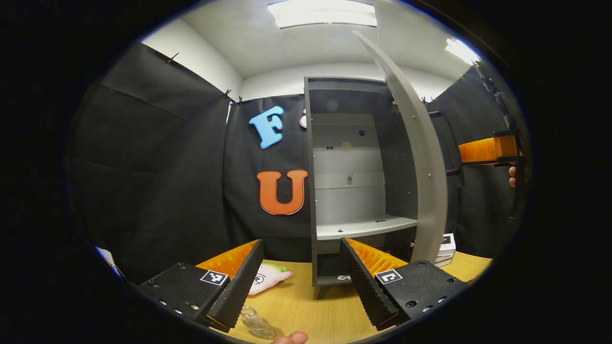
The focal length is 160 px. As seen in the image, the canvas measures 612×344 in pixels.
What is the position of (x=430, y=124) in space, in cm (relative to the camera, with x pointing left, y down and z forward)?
(-34.0, -15.1, 29.1)

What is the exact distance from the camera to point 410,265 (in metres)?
0.07

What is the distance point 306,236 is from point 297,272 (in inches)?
9.33

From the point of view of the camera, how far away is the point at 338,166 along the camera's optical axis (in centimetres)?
68.0

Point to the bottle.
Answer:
(256, 322)

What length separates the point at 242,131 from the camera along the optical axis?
3.140 ft

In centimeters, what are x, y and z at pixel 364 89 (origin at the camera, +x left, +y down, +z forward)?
(-22.3, -36.3, 46.2)

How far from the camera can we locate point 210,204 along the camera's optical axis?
2.447ft

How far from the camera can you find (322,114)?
73.9 cm

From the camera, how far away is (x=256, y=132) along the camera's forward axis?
968 millimetres

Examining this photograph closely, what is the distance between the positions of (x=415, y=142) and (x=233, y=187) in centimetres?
95.5

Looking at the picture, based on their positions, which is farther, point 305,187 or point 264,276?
point 305,187

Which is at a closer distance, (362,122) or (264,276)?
(264,276)

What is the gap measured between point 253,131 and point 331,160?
24.07 inches

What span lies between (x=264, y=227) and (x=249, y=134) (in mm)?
691

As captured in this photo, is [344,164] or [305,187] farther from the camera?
[305,187]

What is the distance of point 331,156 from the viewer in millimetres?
691

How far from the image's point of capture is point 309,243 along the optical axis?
0.77 metres
